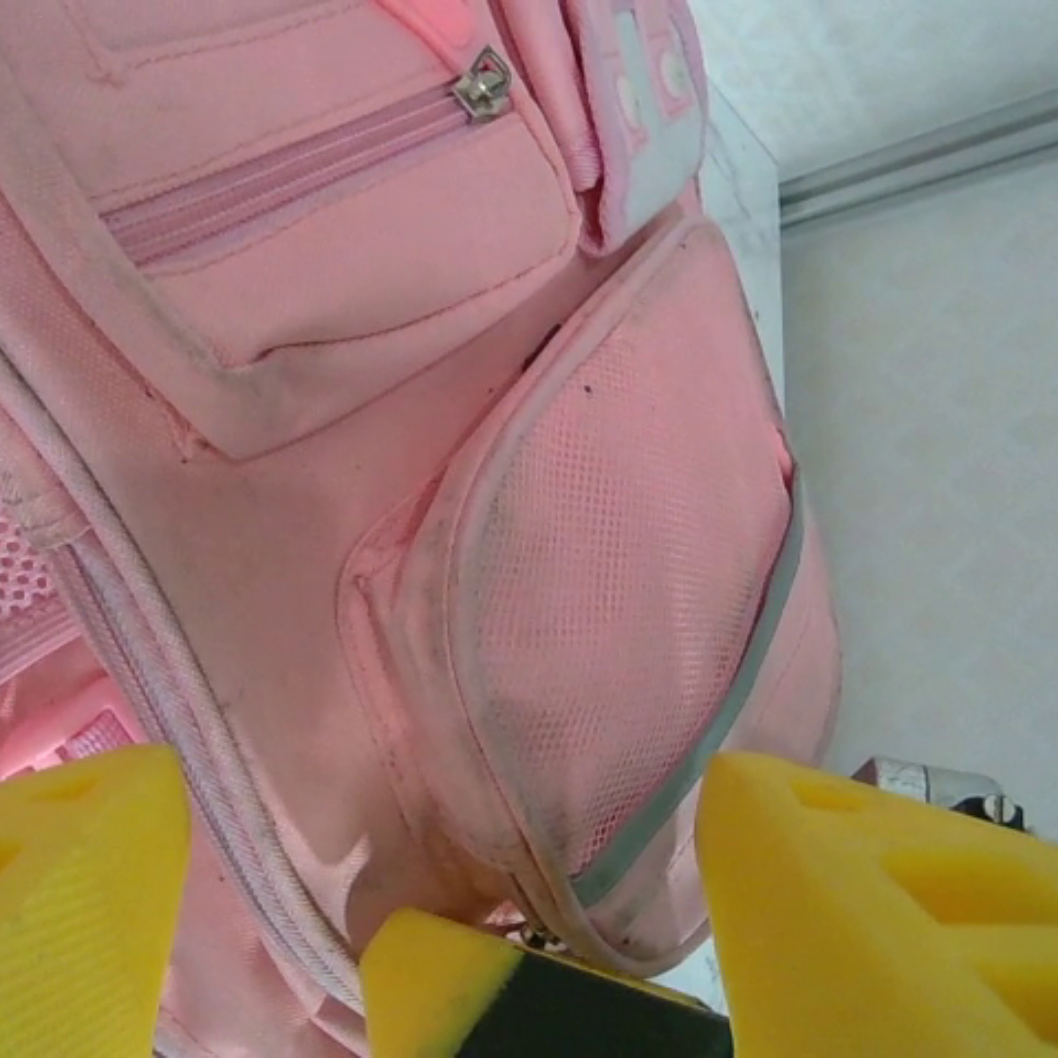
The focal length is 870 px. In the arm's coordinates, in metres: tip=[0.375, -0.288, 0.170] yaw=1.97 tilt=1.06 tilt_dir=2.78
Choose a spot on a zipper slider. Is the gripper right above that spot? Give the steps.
Zipper slider: at (486, 89)
Spot straight below the gripper: (224, 765)
Offset right in the picture: about 0.050 m
Offset up in the picture: about 0.131 m
Picture right, in the arm's axes = (cos(yaw), sin(yaw)) = (cos(1.97), sin(1.97)) = (-0.389, 0.921)
Picture up, in the arm's axes = (-sin(yaw), cos(yaw)) = (-0.921, -0.389)
Move = offset right * picture right + offset up * picture up = 0.050 * (-0.389, 0.921) + 0.131 * (-0.921, -0.389) = (-0.140, -0.005) m
Goal = tip + move = (0.375, -0.288) + (-0.140, -0.005) = (0.235, -0.293) m
Length of the move = sqrt((-0.140)^2 + (-0.005)^2) = 0.140 m
Lined up (within 0.02 m)? 0.140 >= 0.02, so no
